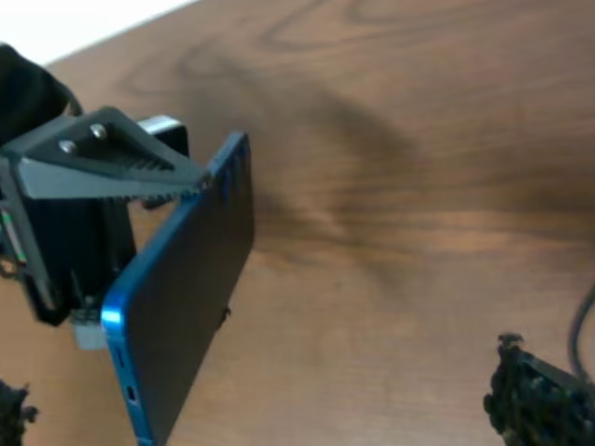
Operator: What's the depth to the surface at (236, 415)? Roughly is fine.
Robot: The estimated depth of the surface at (236, 415) from the camera is 37 cm.
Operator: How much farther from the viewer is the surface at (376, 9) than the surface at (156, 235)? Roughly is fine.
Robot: The extra depth of the surface at (376, 9) over the surface at (156, 235) is 29 cm.
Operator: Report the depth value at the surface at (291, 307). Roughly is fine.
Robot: From the lens, the surface at (291, 307) is about 39 cm away.
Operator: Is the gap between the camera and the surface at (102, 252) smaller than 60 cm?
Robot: yes
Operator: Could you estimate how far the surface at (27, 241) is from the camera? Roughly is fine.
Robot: The surface at (27, 241) is at a depth of 21 cm.
